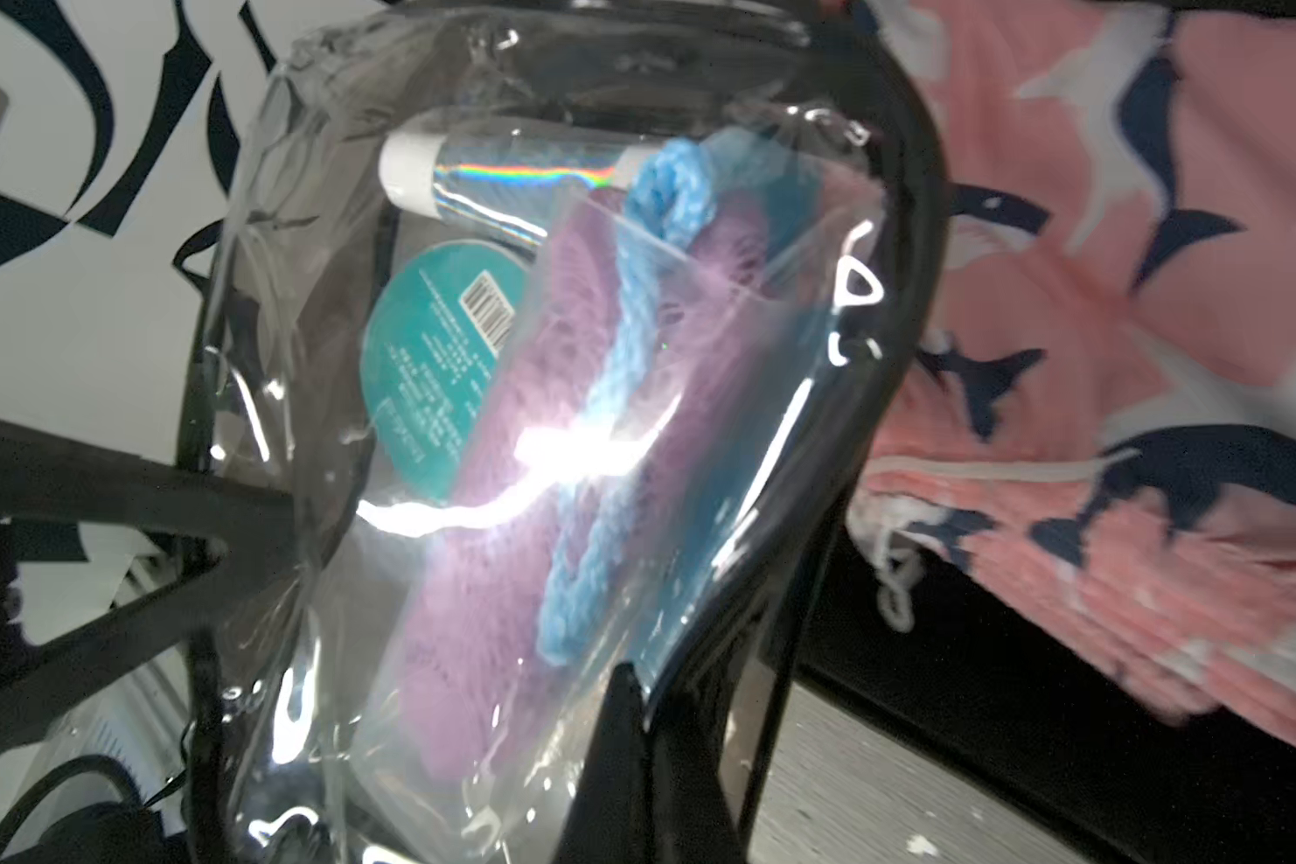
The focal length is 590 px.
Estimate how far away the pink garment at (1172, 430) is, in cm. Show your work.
Actual size ≈ 25.3 cm
Edge pixels: (1172, 13), (1172, 719)
Size in the image = 719 - 13 = 706 px
Depth = focal length * actual size / size in the image = 590 * 25.3 / 706 = 21.1 cm
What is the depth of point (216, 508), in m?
0.126
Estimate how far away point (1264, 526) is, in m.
0.193
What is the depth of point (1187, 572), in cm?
19.7
